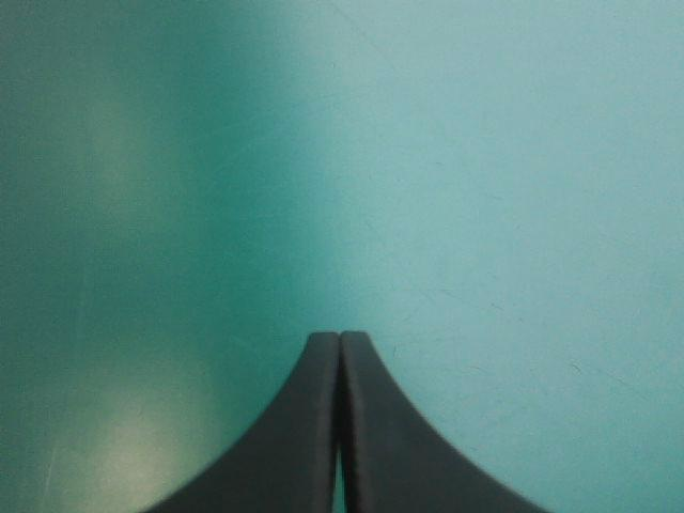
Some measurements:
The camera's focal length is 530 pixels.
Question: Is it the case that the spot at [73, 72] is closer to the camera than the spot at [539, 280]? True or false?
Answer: false

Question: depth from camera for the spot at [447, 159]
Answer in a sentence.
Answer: The camera is 37.4 centimeters from the spot at [447, 159].

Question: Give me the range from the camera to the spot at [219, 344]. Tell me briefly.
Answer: 34.3 centimeters.

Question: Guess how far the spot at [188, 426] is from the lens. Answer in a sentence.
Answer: Its depth is about 33.0 centimeters.

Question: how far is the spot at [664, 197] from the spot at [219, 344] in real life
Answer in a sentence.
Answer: My estimate is 31.2 centimeters.

